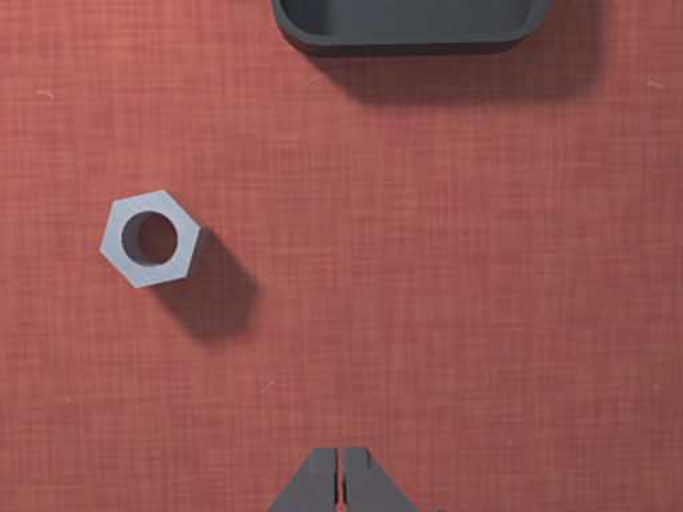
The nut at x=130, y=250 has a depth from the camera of 0.252 meters.
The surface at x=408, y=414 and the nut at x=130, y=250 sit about 0.151 meters from each other.
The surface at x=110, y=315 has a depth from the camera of 0.267 meters.
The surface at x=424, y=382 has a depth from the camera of 0.272 meters.
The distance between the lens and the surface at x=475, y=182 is 0.265 meters.
